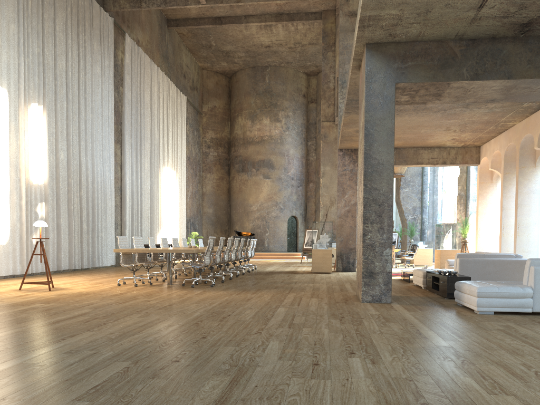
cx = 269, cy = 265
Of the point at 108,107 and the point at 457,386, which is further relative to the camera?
the point at 108,107

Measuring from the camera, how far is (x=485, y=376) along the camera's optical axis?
313cm

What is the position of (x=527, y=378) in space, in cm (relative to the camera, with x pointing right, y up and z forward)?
(172, -76, 310)

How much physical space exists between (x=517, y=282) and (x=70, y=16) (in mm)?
13892

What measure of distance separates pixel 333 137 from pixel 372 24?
50.4 ft

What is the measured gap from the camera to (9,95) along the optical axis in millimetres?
10942

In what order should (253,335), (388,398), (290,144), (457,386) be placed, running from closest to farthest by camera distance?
1. (388,398)
2. (457,386)
3. (253,335)
4. (290,144)

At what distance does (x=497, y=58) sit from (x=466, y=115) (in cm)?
422

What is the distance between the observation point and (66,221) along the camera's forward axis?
13.4 meters

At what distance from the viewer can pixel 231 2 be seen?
50.2ft

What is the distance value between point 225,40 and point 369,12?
20714 millimetres

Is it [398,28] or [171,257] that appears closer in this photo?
[398,28]

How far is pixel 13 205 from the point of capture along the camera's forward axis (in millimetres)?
11132

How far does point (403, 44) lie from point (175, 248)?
597 cm

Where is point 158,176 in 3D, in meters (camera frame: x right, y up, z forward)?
(-4.98, 3.94, 20.70)

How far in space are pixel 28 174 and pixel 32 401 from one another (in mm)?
10594

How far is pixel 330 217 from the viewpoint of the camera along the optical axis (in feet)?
70.5

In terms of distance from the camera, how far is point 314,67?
28.2m

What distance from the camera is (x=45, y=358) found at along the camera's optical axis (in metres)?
3.54

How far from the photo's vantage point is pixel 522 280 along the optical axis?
29.4 ft

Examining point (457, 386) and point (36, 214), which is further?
point (36, 214)

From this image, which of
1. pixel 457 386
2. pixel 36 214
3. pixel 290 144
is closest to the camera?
pixel 457 386

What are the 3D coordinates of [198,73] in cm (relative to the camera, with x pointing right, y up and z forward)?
(-428, 1150, 2774)
